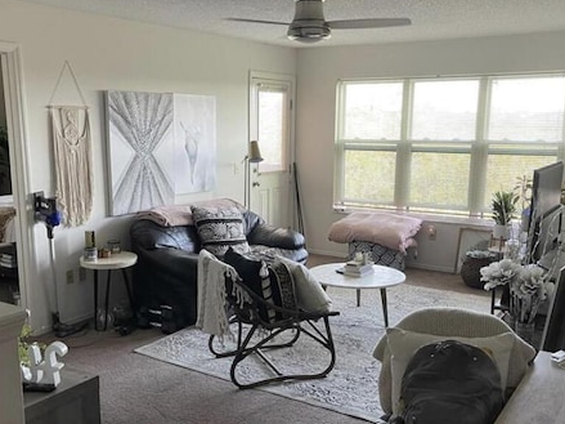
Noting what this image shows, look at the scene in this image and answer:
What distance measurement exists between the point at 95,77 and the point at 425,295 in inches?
136

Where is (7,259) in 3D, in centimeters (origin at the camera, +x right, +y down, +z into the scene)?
(-230, 40, 486)

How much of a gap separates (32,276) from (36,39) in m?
1.69

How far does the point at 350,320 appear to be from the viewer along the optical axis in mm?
4798

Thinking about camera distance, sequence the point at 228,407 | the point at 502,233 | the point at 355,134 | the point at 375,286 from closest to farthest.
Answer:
the point at 228,407
the point at 375,286
the point at 502,233
the point at 355,134

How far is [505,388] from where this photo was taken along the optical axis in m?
2.13

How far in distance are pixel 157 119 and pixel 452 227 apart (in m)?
3.25

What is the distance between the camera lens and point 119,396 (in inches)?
134

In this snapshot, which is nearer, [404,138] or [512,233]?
[512,233]

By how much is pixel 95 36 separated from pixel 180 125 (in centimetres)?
112

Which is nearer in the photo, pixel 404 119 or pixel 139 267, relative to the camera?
pixel 139 267

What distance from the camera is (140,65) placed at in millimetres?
4988

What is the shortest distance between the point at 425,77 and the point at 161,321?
3.76m

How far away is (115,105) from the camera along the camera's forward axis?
4700mm

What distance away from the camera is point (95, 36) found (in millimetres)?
4576

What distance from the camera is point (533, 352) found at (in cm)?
222

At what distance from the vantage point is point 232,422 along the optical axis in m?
3.15

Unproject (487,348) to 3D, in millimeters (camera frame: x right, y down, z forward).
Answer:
(734, 491, 2140)

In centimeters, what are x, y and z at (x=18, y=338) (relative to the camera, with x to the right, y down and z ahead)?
(-74, 35, 162)

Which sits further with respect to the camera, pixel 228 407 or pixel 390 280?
pixel 390 280

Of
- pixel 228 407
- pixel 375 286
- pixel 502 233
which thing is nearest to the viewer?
pixel 228 407

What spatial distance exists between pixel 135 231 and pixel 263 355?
61.8 inches

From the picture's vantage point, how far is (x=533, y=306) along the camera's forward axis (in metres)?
3.13
